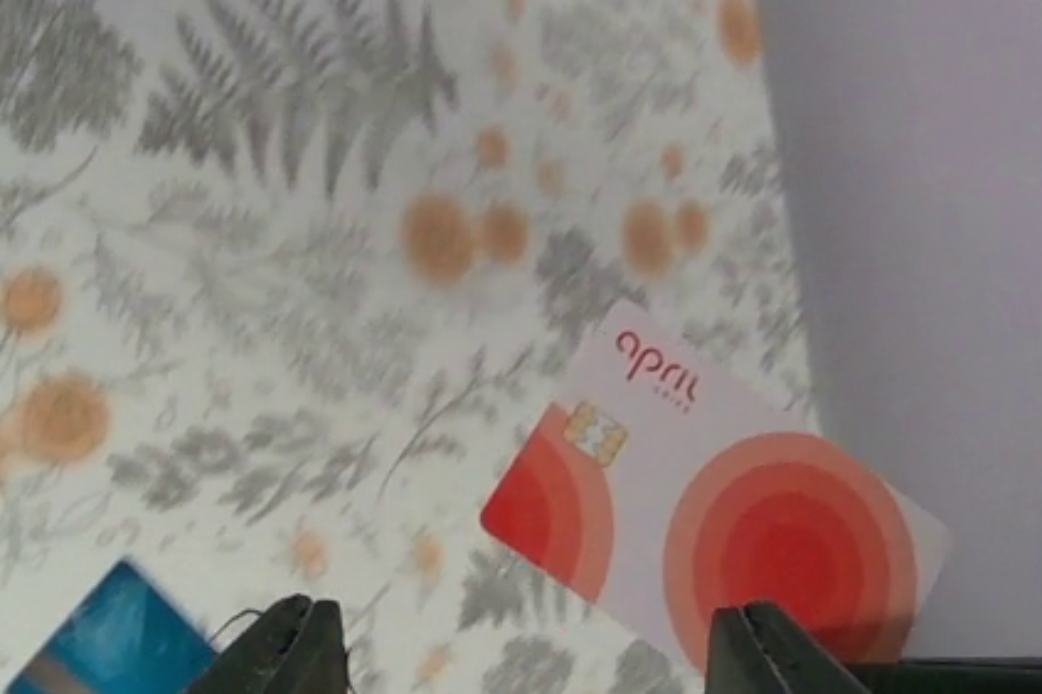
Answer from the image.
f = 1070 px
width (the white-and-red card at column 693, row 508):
5.2 centimeters.
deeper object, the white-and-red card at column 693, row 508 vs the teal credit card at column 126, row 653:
The teal credit card.
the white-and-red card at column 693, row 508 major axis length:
8.2 centimeters.
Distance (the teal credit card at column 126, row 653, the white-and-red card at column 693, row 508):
22.6 centimeters.
